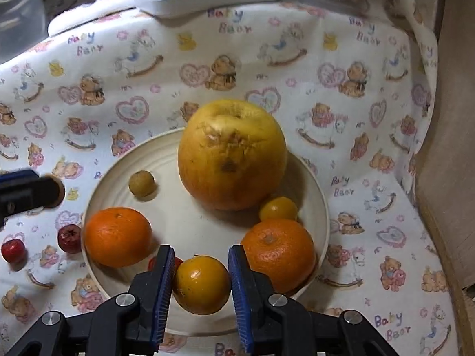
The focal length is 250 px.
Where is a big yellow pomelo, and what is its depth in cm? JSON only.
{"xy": [232, 147], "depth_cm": 15.9}
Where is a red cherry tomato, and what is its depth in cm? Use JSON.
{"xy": [69, 237], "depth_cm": 18.6}
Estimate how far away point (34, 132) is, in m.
0.257
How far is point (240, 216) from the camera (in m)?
0.201
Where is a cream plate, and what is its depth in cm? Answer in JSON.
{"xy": [182, 224], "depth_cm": 20.2}
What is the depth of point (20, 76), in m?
0.197
